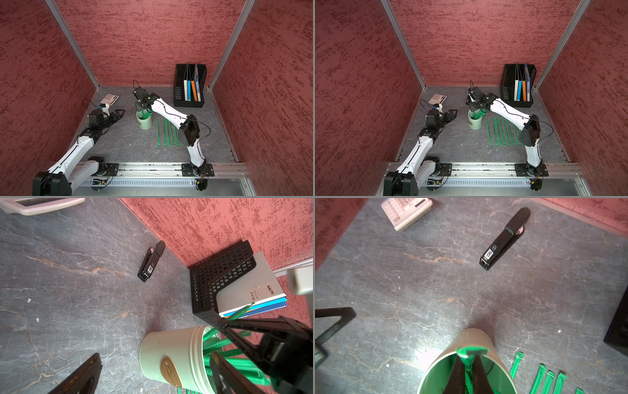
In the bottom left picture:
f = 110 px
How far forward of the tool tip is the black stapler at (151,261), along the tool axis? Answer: 277 mm
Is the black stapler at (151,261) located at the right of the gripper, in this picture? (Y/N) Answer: N
